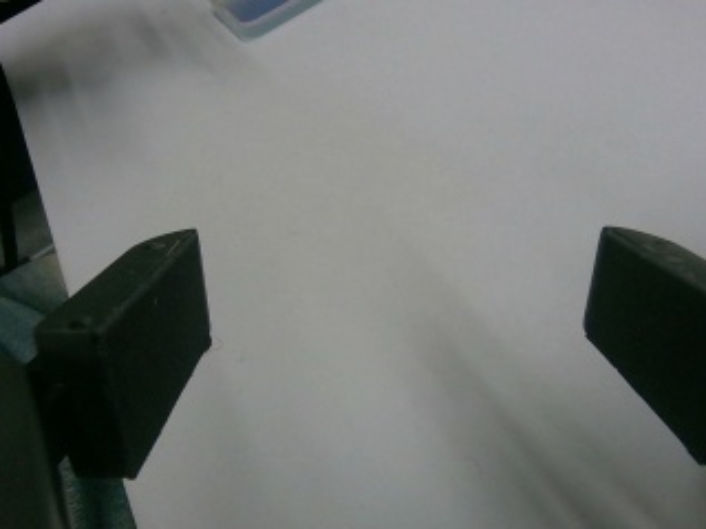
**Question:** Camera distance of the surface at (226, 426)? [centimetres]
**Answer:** Roughly 17.5 centimetres.

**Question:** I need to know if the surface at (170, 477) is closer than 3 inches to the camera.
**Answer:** No

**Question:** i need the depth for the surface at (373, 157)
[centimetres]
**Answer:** Looks like 23.3 centimetres.

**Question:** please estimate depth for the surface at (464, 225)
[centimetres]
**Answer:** Close to 19.6 centimetres.

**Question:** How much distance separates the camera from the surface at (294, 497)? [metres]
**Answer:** It's 0.154 metres away.

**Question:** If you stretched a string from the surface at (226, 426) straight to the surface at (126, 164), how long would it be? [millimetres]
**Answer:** Around 183 millimetres, point to point.

